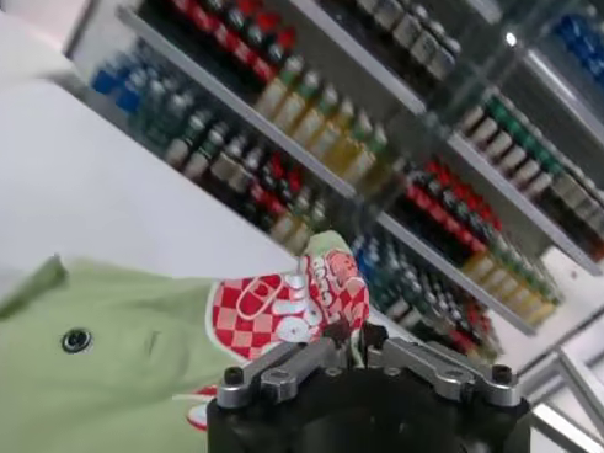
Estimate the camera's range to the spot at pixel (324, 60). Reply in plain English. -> Looking through the camera, the spot at pixel (324, 60) is about 1.54 metres away.
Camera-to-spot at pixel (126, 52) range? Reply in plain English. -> The range from the camera to the spot at pixel (126, 52) is 1.47 metres.
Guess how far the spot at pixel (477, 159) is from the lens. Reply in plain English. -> From where the picture was taken, the spot at pixel (477, 159) is about 1.33 metres away.
